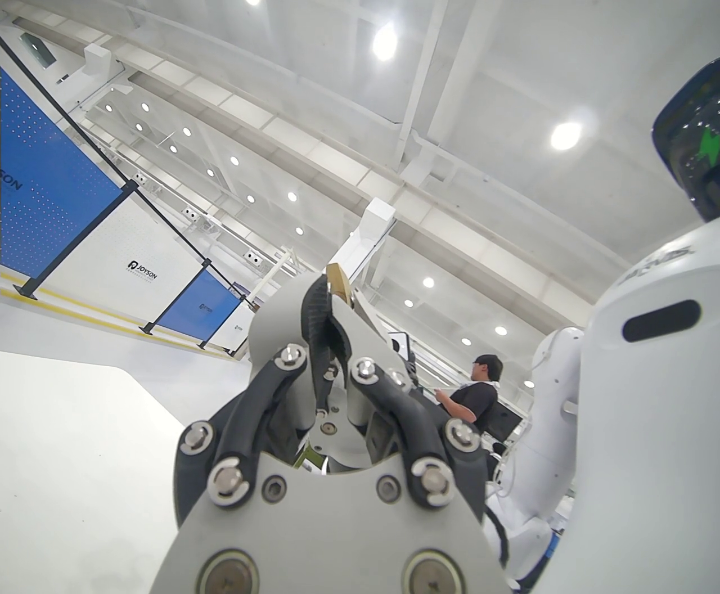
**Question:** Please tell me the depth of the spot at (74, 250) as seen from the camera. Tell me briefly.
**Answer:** Measured from the camera, the spot at (74, 250) is 75.7 inches away.

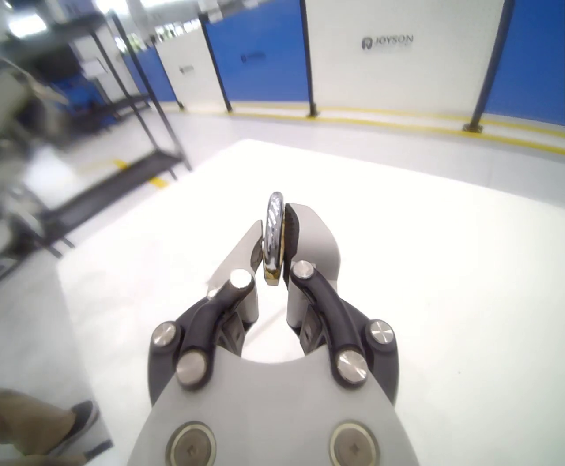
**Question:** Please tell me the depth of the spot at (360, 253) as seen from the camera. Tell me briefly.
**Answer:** Measured from the camera, the spot at (360, 253) is 12.0 inches away.

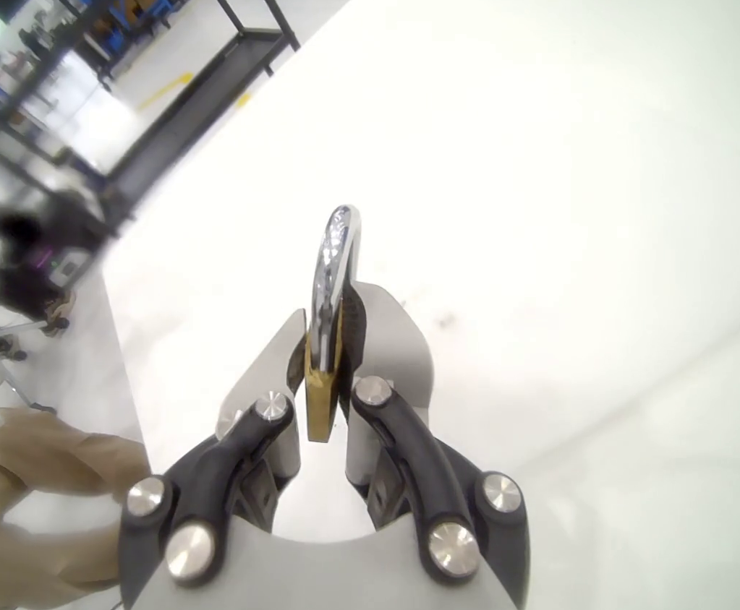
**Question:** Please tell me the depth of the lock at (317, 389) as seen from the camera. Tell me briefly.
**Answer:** Measured from the camera, the lock at (317, 389) is 4.1 inches away.

